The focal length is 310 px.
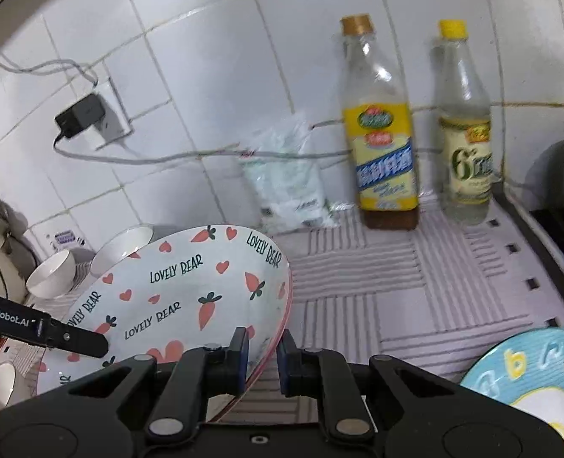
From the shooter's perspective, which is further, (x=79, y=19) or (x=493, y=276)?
(x=79, y=19)

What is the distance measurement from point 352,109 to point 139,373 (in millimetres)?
319

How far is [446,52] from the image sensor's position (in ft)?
0.896

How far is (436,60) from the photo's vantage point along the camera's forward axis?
328mm

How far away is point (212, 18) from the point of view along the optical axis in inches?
12.81

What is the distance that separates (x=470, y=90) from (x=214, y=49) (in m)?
0.303

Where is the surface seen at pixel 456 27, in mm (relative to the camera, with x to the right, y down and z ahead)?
(185, -215, 244)

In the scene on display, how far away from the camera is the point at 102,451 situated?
0.039 meters

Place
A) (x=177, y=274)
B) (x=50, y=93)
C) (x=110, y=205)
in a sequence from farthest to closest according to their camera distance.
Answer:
(x=110, y=205)
(x=50, y=93)
(x=177, y=274)

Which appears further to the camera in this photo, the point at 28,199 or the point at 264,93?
the point at 28,199

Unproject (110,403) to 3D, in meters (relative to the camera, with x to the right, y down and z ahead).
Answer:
(-0.038, 0.038, 0.055)

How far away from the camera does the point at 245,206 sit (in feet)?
1.563

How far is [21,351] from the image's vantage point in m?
0.378

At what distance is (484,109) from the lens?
0.908ft

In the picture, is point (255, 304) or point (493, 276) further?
point (493, 276)

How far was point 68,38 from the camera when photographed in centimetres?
32.8

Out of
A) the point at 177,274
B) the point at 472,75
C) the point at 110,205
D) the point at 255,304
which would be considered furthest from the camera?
the point at 110,205

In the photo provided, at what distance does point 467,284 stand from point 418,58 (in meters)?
0.273

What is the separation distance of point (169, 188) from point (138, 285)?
0.265 metres

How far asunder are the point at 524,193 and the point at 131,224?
0.666 m

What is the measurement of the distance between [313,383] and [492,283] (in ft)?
0.900

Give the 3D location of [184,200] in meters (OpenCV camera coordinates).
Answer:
(-0.151, -0.046, 0.480)

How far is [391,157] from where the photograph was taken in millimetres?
329
